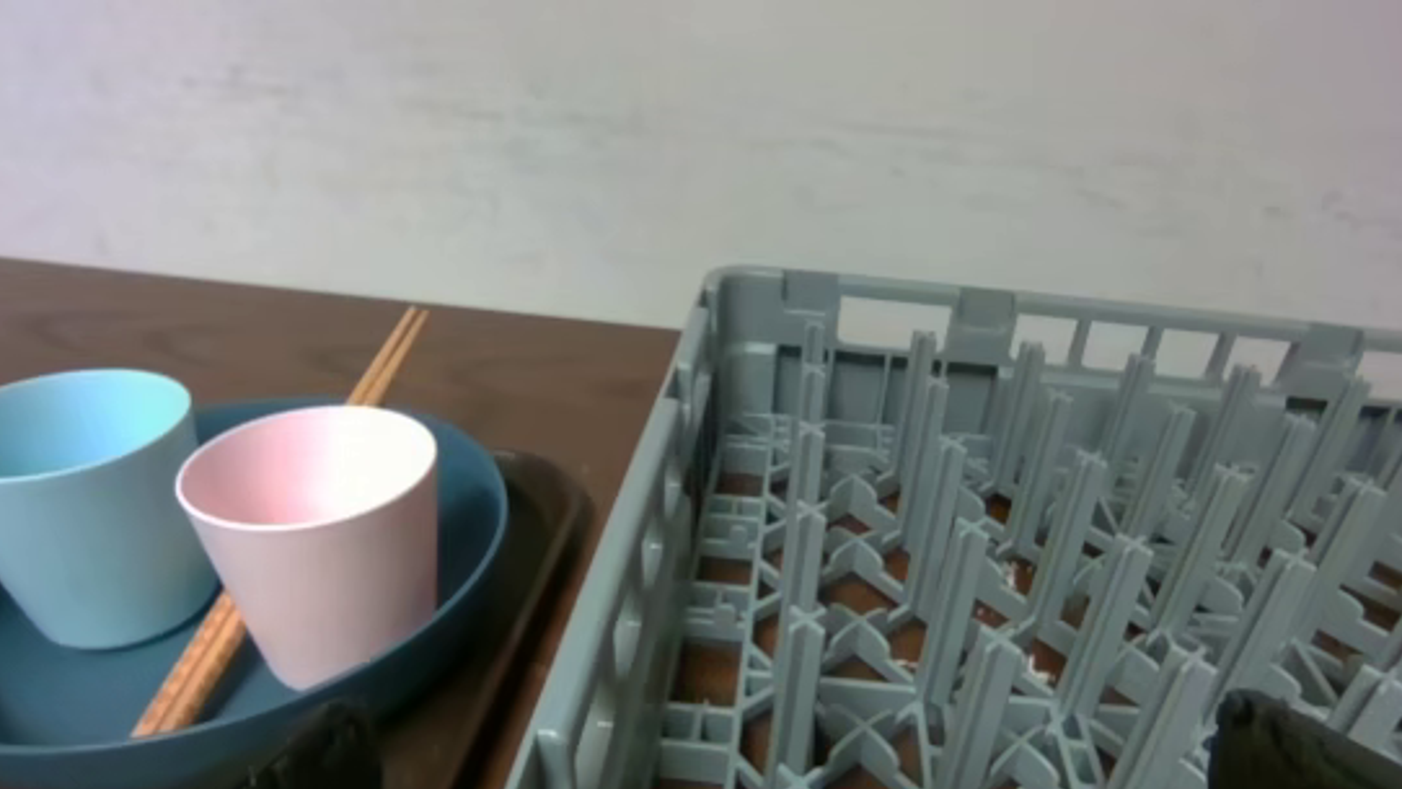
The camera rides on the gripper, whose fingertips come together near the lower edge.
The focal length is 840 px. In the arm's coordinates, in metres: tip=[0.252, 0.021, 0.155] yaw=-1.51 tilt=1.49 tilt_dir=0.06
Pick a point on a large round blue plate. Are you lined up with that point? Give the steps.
Large round blue plate: at (50, 699)
Where the gripper would land if it went straight down: below the picture
Gap right in the picture ≈ -0.244 m
Gap up in the picture ≈ 0.141 m
Picture right, in the arm's axes = (cos(yaw), sin(yaw)) = (cos(-1.51), sin(-1.51)) = (0.061, -0.998)
Picture up, in the arm's axes = (-sin(yaw), cos(yaw)) = (0.998, 0.061)
Move = gap right × picture right + gap up × picture up = -0.244 × (0.061, -0.998) + 0.141 × (0.998, 0.061) = (0.126, 0.252) m
Target = tip + move = (0.252, 0.021) + (0.126, 0.252) = (0.378, 0.273) m
Length of the move = √(0.126² + 0.252²) = 0.282 m
Lined up (within 0.02 m)? 0.282 ≥ 0.02, so no
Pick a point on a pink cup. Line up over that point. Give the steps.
Pink cup: at (309, 490)
Where the gripper would land if it went straight down: below the picture
Gap right in the picture ≈ -0.167 m
Gap up in the picture ≈ 0.192 m
Picture right, in the arm's axes = (cos(yaw), sin(yaw)) = (cos(-1.51), sin(-1.51)) = (0.061, -0.998)
Picture up, in the arm's axes = (-sin(yaw), cos(yaw)) = (0.998, 0.061)
Move = gap right × picture right + gap up × picture up = -0.167 × (0.061, -0.998) + 0.192 × (0.998, 0.061) = (0.181, 0.178) m
Target = tip + move = (0.252, 0.021) + (0.181, 0.178) = (0.433, 0.199) m
Length of the move = √(0.181² + 0.178²) = 0.254 m
Lined up before the move (within 0.02 m)? 0.254 ≥ 0.02, so no
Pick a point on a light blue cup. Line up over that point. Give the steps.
Light blue cup: at (73, 438)
Where the gripper would land if it went straight down: below the picture
Gap right in the picture ≈ -0.254 m
Gap up in the picture ≈ 0.201 m
Picture right, in the arm's axes = (cos(yaw), sin(yaw)) = (cos(-1.51), sin(-1.51)) = (0.061, -0.998)
Picture up, in the arm's axes = (-sin(yaw), cos(yaw)) = (0.998, 0.061)
Move = gap right × picture right + gap up × picture up = -0.254 × (0.061, -0.998) + 0.201 × (0.998, 0.061) = (0.185, 0.266) m
Target = tip + move = (0.252, 0.021) + (0.185, 0.266) = (0.437, 0.287) m
Length of the move = √(0.185² + 0.266²) = 0.324 m
Lined up before the move (within 0.02 m)? 0.324 ≥ 0.02, so no
